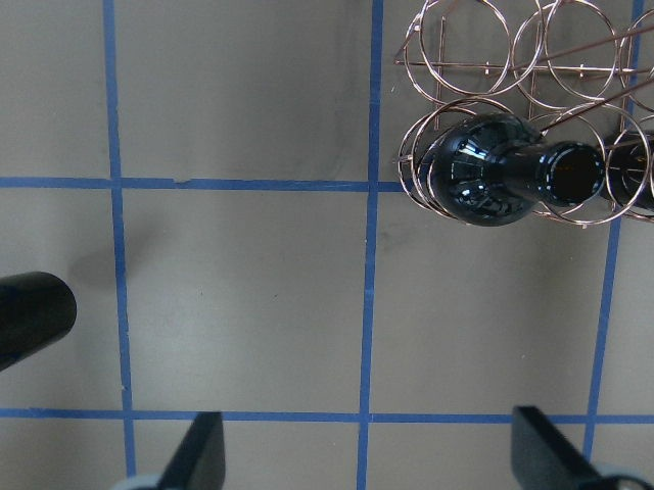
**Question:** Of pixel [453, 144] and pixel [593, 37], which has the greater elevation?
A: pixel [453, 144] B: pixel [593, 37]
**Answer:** A

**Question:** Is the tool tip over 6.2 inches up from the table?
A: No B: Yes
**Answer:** B

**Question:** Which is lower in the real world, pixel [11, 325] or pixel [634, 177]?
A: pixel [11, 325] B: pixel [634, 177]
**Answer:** B

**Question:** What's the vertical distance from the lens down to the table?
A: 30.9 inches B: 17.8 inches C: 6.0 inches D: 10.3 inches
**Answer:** B

